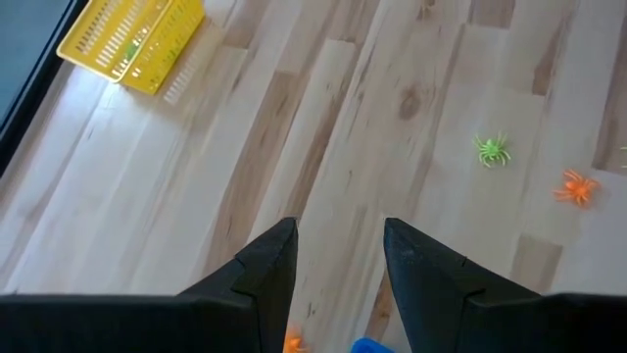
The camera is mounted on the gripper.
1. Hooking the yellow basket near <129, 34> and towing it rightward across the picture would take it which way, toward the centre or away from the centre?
Toward the centre.
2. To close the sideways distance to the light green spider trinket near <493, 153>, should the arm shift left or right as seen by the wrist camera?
Right.
